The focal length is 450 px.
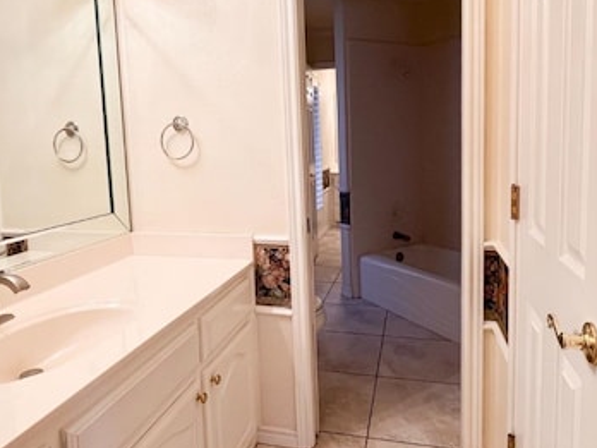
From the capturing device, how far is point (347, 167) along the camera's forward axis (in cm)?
334

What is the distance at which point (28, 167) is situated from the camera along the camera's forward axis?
5.03ft

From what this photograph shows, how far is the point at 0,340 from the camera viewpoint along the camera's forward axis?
119cm

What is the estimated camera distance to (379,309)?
11.0 ft

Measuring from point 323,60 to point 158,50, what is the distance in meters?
3.20

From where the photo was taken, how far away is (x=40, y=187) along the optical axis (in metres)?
1.58

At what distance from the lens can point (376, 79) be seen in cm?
334

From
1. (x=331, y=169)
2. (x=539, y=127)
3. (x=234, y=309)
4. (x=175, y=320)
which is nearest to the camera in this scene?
(x=539, y=127)

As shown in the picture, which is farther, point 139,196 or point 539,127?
point 139,196

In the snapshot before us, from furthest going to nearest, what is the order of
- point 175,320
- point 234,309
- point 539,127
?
point 234,309 > point 175,320 > point 539,127

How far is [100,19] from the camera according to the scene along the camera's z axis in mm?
1746

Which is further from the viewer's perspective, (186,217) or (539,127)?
(186,217)

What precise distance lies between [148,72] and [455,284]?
218 cm

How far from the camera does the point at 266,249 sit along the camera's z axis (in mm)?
1813

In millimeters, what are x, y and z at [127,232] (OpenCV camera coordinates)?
(-723, 24, 1911)

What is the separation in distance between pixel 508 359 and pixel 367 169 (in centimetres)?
216

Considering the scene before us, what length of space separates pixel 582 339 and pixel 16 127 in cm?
167

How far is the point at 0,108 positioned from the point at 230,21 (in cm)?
85

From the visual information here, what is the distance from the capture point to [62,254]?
62.8 inches

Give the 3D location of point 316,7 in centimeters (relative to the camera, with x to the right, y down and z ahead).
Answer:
(15, -177, 348)

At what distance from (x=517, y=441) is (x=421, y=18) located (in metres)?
3.17

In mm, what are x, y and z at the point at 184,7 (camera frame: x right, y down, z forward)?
(-449, -858, 1690)

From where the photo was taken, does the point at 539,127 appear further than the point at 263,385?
No
